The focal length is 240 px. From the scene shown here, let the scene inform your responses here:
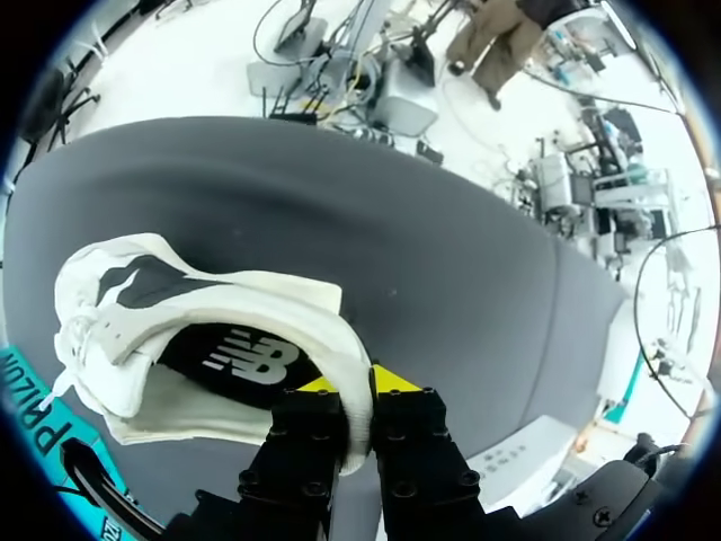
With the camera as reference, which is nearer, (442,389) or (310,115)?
(442,389)

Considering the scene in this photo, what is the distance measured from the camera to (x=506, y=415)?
286 millimetres

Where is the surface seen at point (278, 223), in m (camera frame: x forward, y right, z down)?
(0.185, -0.069, -0.044)

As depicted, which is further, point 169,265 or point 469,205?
point 469,205

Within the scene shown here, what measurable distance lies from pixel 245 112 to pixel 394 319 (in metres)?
1.03

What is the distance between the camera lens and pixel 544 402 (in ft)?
1.08

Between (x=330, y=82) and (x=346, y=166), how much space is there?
911mm

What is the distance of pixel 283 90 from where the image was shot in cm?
67.0

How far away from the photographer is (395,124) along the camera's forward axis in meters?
0.85

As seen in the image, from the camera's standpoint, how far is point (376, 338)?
0.698ft

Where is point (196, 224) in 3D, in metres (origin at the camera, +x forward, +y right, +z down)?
(0.163, -0.141, -0.045)

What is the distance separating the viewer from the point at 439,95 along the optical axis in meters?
1.12

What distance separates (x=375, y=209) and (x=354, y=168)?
0.04 m

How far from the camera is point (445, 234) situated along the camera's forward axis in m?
0.23

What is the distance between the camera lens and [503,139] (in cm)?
128.8

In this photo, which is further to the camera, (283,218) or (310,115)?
(310,115)

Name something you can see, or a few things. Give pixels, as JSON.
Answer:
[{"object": "dark insole", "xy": [232, 361]}, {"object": "heel collar", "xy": [355, 358]}]

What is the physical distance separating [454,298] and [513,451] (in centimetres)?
31.2
